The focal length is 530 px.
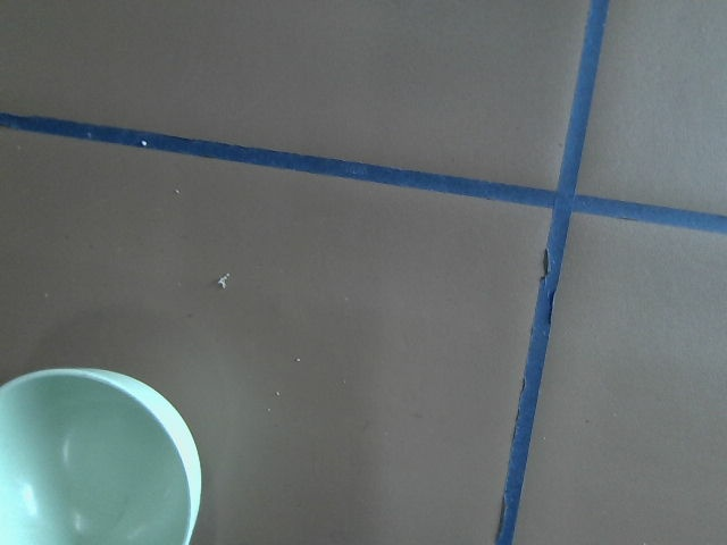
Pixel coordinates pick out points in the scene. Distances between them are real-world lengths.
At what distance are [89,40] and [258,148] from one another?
12.2 centimetres

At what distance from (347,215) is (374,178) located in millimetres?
26

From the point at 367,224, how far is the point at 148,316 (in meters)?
0.144

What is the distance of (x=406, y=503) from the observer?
0.313 m

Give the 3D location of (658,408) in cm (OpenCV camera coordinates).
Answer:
(16.8, 7.9, 30.0)

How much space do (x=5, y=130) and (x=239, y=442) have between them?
239 mm

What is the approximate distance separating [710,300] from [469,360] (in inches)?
5.45

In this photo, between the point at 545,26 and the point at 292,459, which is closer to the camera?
the point at 545,26

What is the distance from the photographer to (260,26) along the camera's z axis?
1.002 ft

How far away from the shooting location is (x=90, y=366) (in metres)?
0.324

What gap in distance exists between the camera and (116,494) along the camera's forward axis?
312 millimetres

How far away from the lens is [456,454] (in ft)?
1.016

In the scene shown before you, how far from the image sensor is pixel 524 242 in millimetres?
301

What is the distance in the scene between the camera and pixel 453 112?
0.300 metres

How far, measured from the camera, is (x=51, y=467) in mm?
308

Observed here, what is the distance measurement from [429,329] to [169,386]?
6.36 inches

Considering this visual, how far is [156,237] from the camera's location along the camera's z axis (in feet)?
1.037

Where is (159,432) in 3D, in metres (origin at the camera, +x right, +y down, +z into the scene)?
(-0.121, 0.095, 0.309)

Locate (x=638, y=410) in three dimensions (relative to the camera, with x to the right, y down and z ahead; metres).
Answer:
(0.157, 0.080, 0.301)

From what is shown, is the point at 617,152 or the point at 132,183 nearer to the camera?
the point at 617,152
